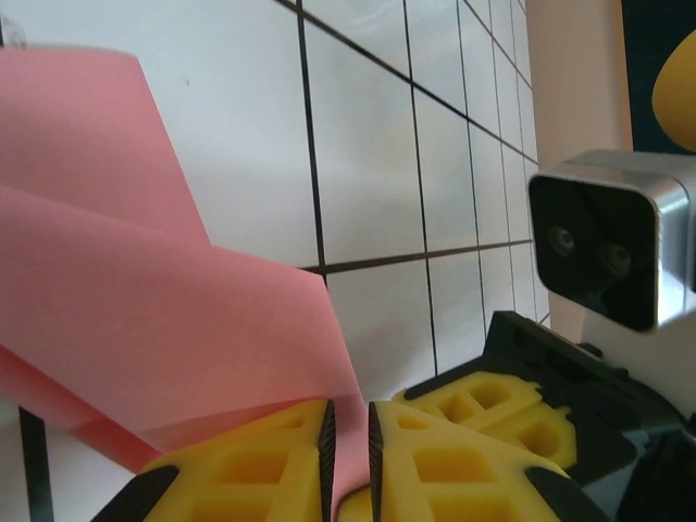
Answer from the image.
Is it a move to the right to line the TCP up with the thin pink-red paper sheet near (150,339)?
No.

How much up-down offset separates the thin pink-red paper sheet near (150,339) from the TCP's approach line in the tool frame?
0.018 meters up.

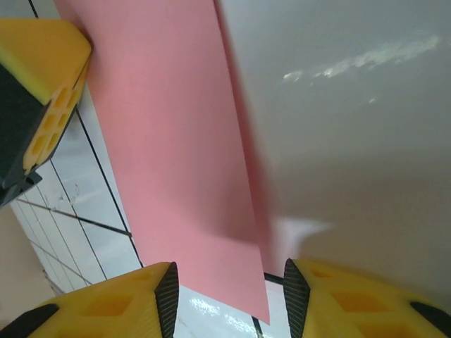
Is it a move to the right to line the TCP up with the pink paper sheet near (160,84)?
No.

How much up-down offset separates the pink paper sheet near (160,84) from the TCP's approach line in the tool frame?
0.055 meters up.

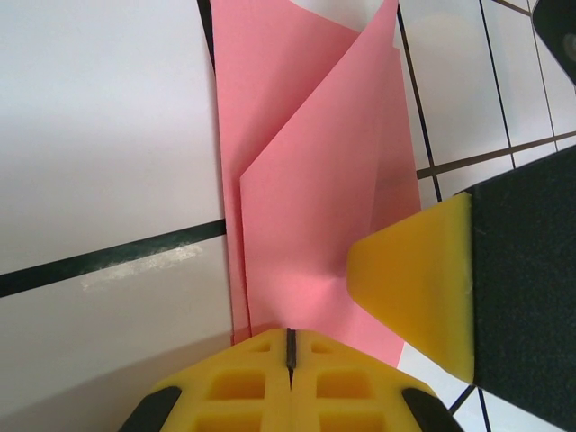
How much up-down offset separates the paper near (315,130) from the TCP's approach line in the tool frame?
0.047 meters up.

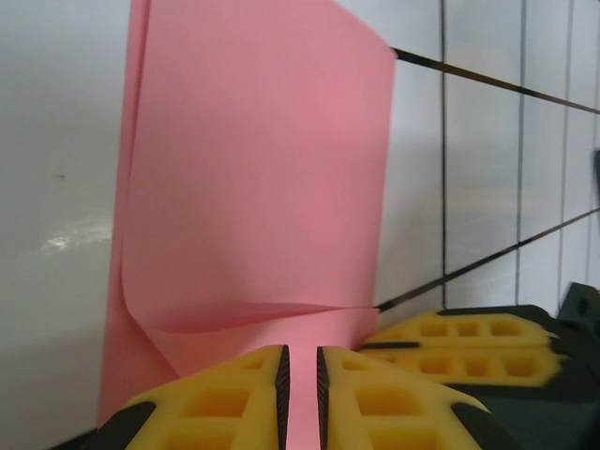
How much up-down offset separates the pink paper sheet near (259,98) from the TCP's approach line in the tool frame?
0.058 meters up.

